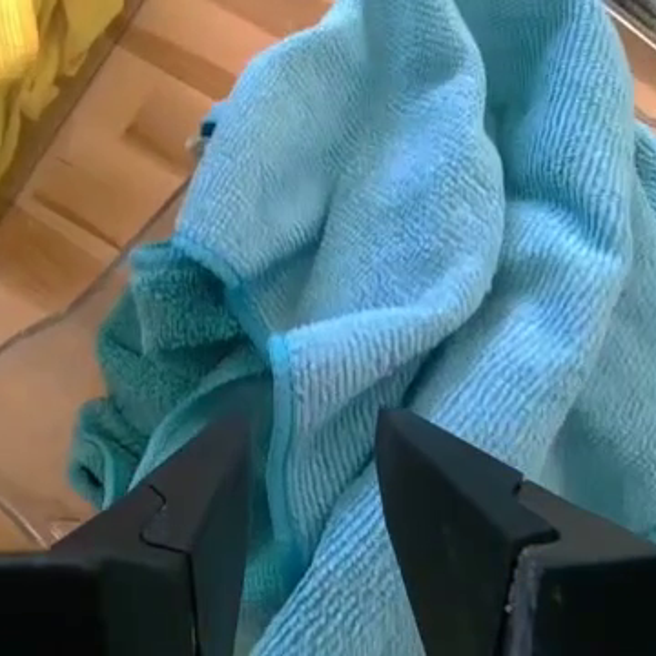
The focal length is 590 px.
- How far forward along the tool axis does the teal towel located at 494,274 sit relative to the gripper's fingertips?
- approx. 1.9 in
